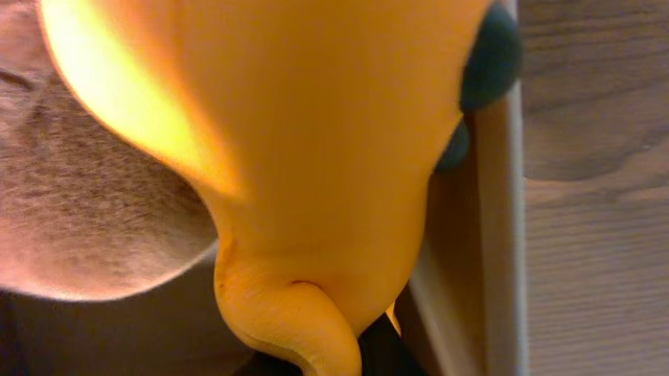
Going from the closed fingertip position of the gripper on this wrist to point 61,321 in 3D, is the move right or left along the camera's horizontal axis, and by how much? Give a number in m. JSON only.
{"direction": "left", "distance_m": 0.132}

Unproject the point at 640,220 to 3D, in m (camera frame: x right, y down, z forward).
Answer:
(0.164, 0.018, 0.178)

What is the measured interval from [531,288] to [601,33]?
0.132m

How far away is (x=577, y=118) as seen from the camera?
0.550ft

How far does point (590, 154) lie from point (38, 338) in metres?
0.289

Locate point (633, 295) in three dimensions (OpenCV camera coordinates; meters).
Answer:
(0.165, 0.059, 0.184)

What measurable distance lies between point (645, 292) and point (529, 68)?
0.140m

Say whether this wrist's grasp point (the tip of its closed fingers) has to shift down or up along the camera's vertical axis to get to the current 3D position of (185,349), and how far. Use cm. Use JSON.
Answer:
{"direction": "down", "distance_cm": 4.8}

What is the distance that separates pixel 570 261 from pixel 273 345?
17.9cm

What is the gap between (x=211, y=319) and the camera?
170 mm

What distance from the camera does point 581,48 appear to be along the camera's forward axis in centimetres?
16.3

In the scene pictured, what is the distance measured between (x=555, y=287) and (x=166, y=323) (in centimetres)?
20.3

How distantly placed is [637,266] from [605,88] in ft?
0.321

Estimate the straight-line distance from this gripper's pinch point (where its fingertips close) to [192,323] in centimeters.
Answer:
10.7

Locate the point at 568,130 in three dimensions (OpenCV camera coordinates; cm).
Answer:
(11.8, -2.8, 16.8)

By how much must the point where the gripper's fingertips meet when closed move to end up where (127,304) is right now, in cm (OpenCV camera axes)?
(-10.1, 2.4, 7.2)

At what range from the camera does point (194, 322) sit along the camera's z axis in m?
0.169

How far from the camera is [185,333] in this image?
6.69 inches

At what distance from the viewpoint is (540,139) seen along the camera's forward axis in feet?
0.550

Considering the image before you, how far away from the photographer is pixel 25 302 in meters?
0.160

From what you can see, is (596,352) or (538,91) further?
(596,352)

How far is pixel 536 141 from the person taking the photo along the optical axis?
0.550ft

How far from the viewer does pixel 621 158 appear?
0.172 meters

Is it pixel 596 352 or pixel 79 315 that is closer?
pixel 79 315
